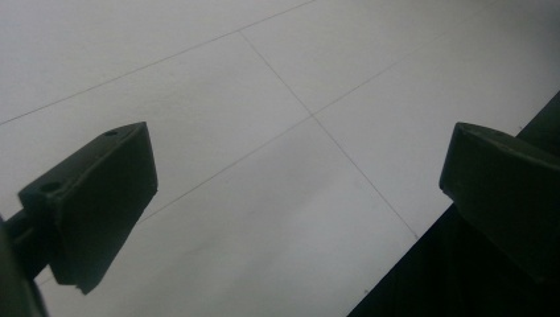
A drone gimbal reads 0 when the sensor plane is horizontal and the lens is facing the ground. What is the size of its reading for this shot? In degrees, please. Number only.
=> 27
